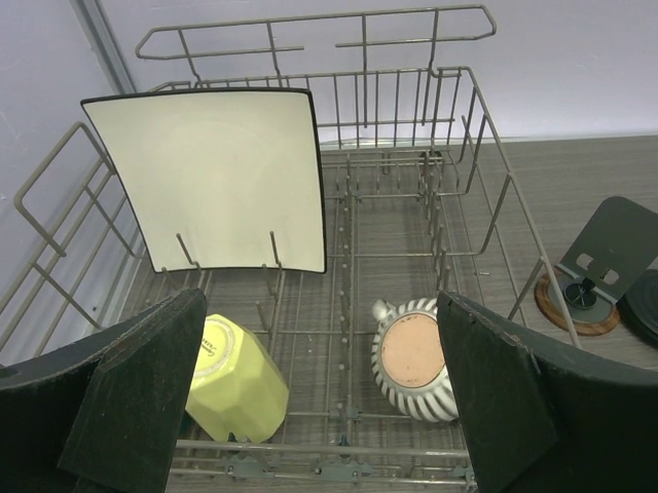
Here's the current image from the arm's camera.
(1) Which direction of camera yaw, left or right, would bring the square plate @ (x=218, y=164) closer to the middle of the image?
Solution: left
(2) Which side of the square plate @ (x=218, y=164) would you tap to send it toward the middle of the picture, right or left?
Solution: left
